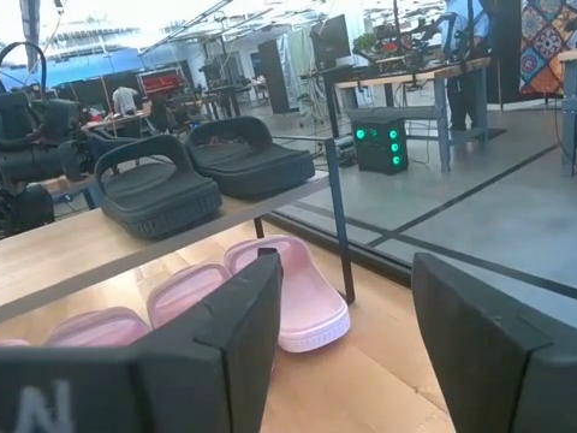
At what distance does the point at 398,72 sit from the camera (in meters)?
3.472

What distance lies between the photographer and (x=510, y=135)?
157.96 inches

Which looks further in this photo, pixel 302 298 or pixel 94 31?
pixel 94 31

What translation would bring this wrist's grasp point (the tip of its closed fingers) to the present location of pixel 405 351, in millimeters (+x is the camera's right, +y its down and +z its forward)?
(85, 99, 223)

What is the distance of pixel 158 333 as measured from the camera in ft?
0.213

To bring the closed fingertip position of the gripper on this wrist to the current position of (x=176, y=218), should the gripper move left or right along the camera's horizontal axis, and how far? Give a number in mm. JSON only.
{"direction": "left", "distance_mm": 102}

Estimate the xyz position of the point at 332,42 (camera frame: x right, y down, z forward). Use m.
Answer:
(0.452, -1.775, 3.939)

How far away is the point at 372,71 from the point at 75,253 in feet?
12.718

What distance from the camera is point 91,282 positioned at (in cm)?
28.1

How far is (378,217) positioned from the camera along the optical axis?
276.9 centimetres

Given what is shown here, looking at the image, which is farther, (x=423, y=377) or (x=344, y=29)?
(x=344, y=29)

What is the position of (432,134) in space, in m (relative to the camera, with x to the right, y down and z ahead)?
(1.393, -0.797, 3.684)

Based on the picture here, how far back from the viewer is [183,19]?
4.394 meters

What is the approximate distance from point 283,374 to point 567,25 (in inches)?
243.39

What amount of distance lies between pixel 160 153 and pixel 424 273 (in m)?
0.356

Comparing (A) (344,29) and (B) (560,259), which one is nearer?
(B) (560,259)

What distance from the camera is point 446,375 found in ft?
0.275

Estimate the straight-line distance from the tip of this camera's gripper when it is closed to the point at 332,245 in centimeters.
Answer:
42.6

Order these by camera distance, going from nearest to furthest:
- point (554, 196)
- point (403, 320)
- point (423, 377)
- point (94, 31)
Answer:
point (423, 377) → point (403, 320) → point (554, 196) → point (94, 31)

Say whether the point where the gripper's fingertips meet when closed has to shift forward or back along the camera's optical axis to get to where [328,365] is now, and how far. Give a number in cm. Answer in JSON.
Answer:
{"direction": "forward", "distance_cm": 23.1}

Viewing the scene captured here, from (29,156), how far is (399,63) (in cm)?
357.5

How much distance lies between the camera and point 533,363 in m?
0.057

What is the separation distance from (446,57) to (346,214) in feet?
6.437

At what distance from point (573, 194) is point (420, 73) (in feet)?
5.222

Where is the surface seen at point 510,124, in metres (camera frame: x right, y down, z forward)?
(2.604, -1.080, 4.396)

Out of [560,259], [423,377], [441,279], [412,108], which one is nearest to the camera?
[441,279]

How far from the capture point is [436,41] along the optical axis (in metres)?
3.586
